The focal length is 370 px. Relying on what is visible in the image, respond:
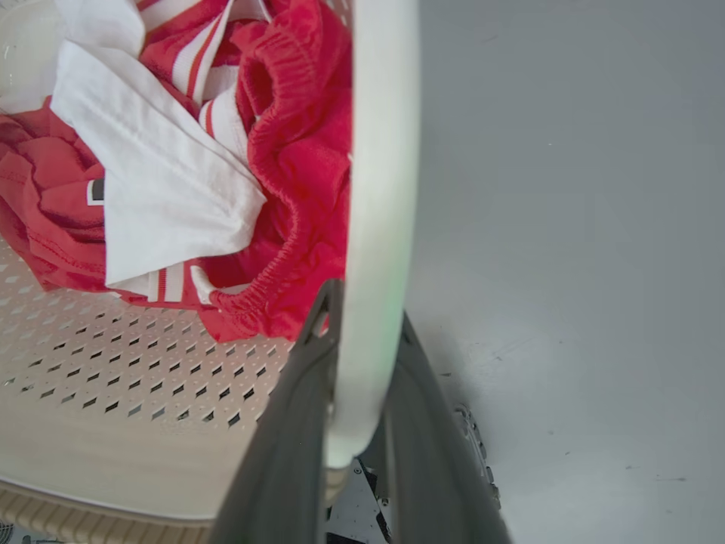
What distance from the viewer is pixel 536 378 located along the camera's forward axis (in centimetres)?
29.4

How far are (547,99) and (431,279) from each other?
18.3cm

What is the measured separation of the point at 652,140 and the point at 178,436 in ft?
1.261

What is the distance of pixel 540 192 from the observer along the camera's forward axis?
0.961ft

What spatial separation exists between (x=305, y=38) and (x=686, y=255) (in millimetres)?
331

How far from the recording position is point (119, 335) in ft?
0.640

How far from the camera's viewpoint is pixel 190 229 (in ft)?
0.538

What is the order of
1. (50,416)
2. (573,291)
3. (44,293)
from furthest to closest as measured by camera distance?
(573,291) > (44,293) > (50,416)

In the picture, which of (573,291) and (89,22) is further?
(573,291)

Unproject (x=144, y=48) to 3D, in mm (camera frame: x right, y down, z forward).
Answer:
(-109, -112, 179)

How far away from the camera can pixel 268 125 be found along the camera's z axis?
0.141 metres

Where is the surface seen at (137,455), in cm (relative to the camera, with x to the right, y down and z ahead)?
(-8.3, 6.8, 13.4)

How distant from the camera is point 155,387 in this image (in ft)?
0.556

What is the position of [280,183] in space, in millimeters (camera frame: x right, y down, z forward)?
(-34, -36, 151)

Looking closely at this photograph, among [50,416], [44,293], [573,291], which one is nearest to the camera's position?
[50,416]

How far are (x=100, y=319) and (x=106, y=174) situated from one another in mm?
86

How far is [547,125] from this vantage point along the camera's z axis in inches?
11.98

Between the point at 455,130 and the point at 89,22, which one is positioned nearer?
the point at 89,22

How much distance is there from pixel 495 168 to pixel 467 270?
0.288 feet

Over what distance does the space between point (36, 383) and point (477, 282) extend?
0.882ft

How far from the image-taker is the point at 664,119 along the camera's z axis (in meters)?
0.307

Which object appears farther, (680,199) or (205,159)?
(680,199)

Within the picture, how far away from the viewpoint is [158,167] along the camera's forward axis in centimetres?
15.9
